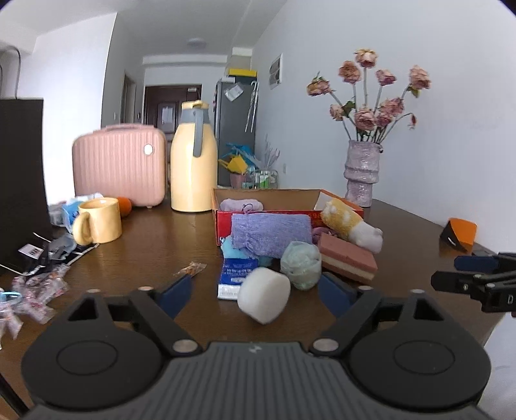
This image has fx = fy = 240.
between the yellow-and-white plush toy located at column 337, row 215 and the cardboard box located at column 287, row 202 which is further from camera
The cardboard box
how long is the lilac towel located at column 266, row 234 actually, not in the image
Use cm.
13.2 cm
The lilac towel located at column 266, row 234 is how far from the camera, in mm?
382 mm
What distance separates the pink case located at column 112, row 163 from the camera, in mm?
587 mm
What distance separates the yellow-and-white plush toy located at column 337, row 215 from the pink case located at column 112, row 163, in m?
0.601 m
